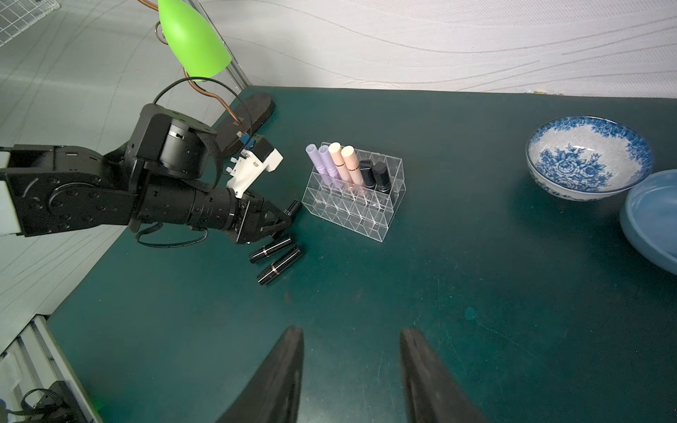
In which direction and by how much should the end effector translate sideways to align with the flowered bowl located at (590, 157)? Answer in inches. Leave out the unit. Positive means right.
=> +13
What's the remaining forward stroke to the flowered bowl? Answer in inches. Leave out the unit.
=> 10
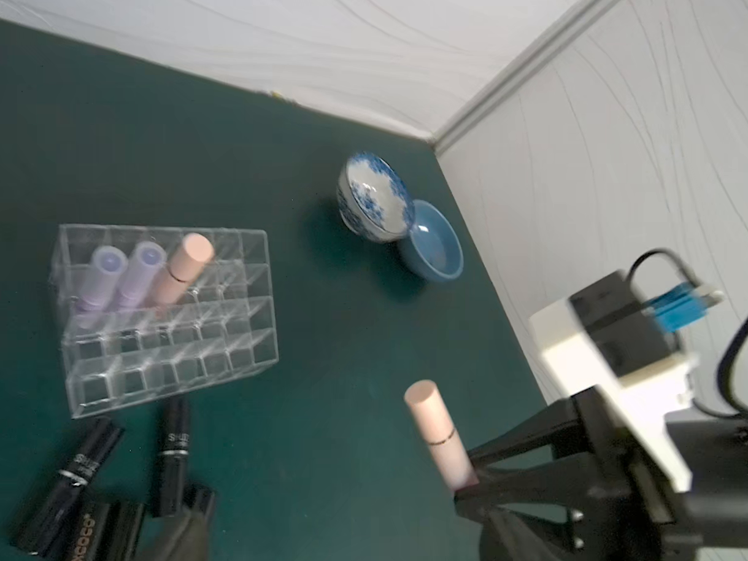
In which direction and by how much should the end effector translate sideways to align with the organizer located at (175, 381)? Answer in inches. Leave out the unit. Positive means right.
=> -5
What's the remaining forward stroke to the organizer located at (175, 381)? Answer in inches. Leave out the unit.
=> 8
